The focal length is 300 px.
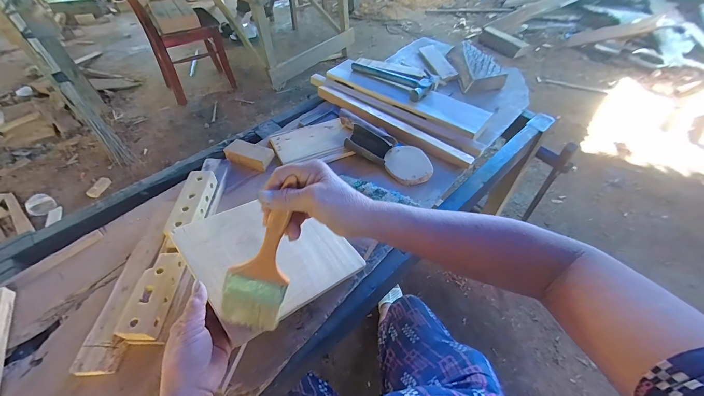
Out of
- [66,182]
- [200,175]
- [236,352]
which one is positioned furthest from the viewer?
[66,182]

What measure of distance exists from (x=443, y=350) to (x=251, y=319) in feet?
1.187

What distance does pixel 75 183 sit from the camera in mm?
1642

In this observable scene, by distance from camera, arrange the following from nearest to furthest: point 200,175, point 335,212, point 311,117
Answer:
point 335,212, point 200,175, point 311,117

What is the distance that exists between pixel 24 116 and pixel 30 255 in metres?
2.098

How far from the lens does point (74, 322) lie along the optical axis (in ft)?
1.452

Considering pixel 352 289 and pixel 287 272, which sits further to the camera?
pixel 352 289

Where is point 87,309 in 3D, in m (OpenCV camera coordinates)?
(-0.404, 0.171, 0.454)

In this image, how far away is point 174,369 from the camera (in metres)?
0.303

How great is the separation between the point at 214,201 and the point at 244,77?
2099mm

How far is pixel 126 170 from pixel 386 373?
1818mm

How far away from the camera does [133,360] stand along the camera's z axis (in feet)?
1.316

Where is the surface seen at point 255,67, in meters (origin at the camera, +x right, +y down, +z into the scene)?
(-0.759, -1.028, 2.327)

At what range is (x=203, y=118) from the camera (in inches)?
80.25

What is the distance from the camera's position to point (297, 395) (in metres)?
0.519

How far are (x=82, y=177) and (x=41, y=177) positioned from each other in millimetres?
245

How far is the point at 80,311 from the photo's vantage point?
451 mm

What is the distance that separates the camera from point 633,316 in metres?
0.228

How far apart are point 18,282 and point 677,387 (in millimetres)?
777

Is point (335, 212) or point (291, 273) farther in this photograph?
point (291, 273)

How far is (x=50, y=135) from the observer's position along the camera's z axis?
6.085 feet

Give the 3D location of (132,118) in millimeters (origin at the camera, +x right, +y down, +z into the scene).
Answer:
(-1512, -545, 2042)
